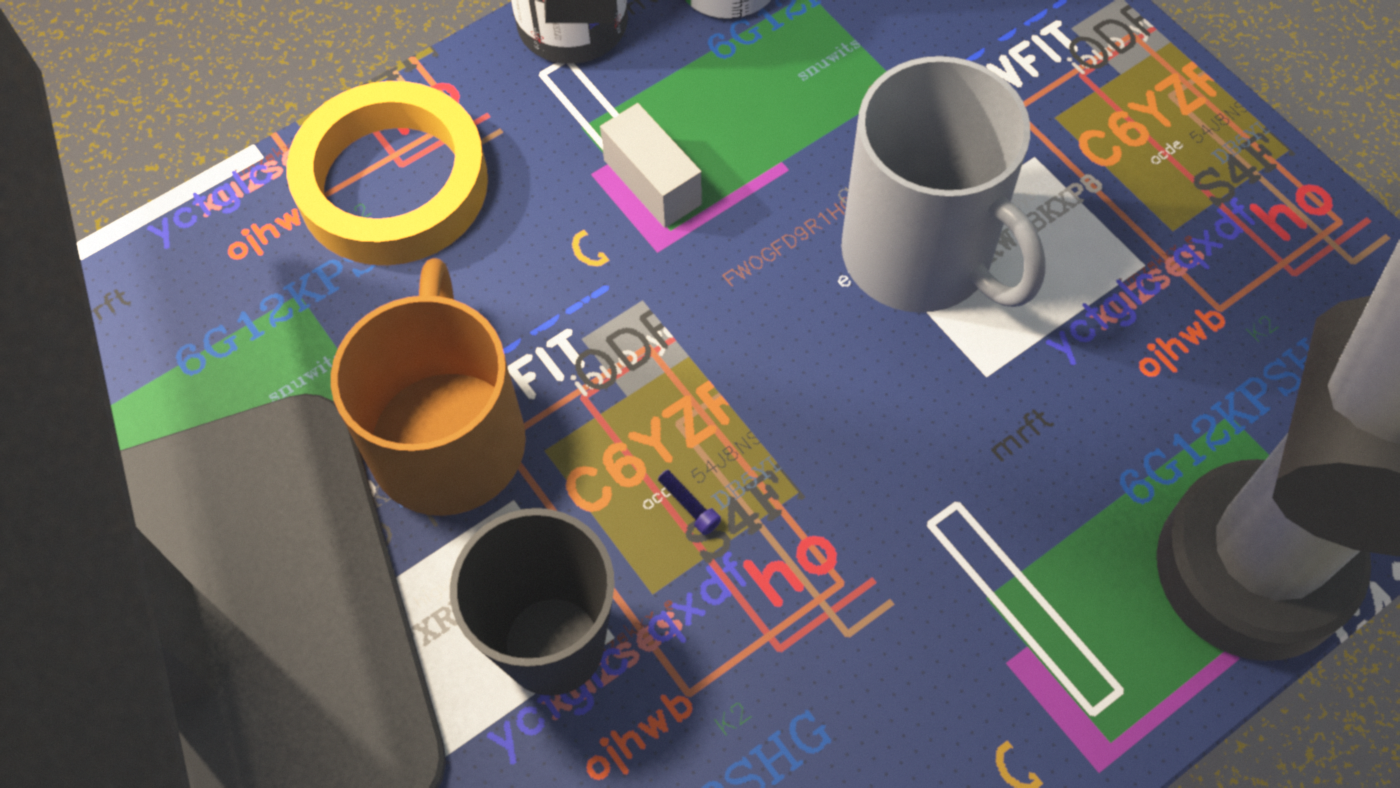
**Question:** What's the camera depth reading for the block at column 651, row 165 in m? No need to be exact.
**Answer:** 0.77

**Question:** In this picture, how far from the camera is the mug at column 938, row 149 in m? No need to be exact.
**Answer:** 0.77

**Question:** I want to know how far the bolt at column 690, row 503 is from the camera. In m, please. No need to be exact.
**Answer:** 0.71

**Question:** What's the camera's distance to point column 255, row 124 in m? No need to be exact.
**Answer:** 1.57

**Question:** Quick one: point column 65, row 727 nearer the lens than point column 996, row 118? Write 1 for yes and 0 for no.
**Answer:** 1

